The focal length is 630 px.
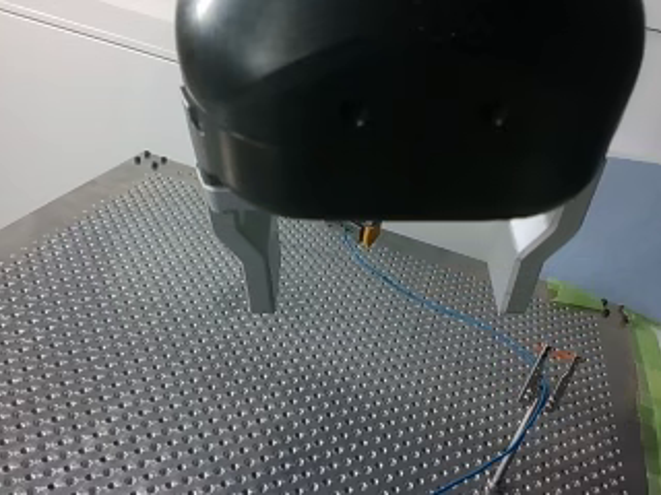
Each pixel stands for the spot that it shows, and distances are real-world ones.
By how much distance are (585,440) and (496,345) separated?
163 mm

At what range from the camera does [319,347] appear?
2.344 ft

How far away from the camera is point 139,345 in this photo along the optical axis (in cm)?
65.5

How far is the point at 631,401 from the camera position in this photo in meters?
0.754

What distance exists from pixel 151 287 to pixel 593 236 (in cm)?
79.7

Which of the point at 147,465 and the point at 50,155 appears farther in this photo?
the point at 50,155

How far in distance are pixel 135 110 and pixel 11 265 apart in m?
0.924

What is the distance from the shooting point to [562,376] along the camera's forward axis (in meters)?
0.735

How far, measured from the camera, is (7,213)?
6.063 ft

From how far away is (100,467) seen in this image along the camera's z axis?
0.516 metres

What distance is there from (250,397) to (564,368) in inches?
16.07

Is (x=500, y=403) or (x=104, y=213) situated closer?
(x=500, y=403)

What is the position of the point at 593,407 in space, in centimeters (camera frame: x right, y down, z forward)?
(30.9, 18.8, 72.7)

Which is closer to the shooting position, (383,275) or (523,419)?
(523,419)

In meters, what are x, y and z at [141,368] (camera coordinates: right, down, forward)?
(-0.188, 0.121, 0.627)

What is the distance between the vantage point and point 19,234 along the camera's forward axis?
78.3 centimetres

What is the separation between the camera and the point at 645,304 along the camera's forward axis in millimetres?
1002
